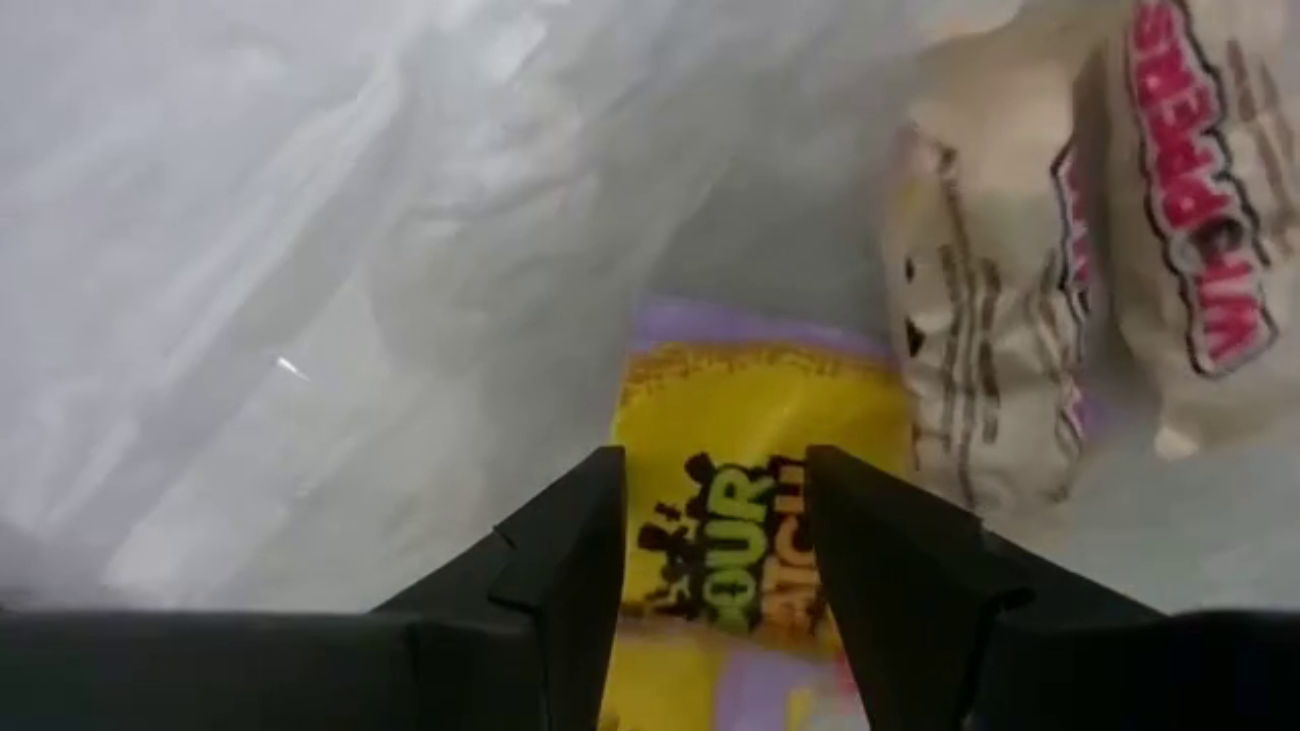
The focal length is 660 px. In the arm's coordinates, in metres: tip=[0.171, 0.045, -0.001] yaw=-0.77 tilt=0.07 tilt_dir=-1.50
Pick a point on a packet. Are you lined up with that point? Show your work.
Packet: pixel (752, 388)
Spot straight below the gripper: (716, 485)
Gap right in the picture: about 0.005 m
Gap up in the picture: about 0.020 m
Picture right, in the arm's axes = (cos(yaw), sin(yaw)) = (cos(-0.77), sin(-0.77)) = (0.718, -0.696)
Picture up, in the arm's axes = (-sin(yaw), cos(yaw)) = (0.696, 0.718)
Move = gap right * picture right + gap up * picture up = 0.005 * (0.718, -0.696) + 0.020 * (0.696, 0.718) = (0.018, 0.011) m
Goal = tip + move = (0.171, 0.045) + (0.018, 0.011) = (0.189, 0.056) m
Length of the move = sqrt(0.018^2 + 0.011^2) = 0.021 m
Lined up (within 0.02 m)? 0.021 >= 0.02, so no
